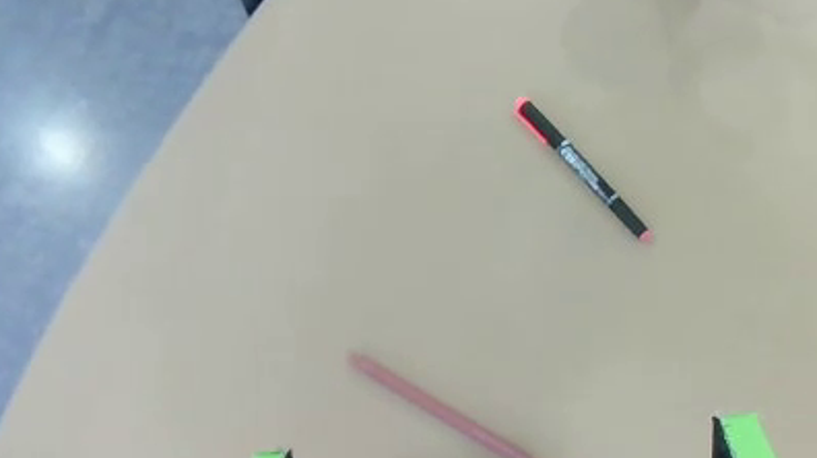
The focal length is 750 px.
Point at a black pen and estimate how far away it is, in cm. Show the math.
Pixel: (527, 114)
Edges: (516, 102), (651, 236)
Size in pixels = √((651 − 516)² + (236 − 102)²) = 190 px
Real size ≈ 13.6 cm
Distance = focal length × real size ÷ size in pixels = 750 × 13.6 ÷ 190 = 53.7 cm
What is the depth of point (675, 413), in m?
0.474
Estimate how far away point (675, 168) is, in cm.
52.2
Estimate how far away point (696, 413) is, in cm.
47.4
